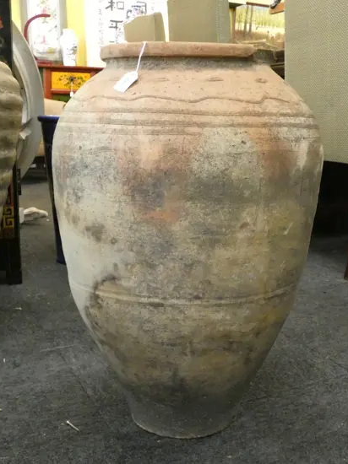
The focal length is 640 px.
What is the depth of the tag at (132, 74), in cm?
84.6
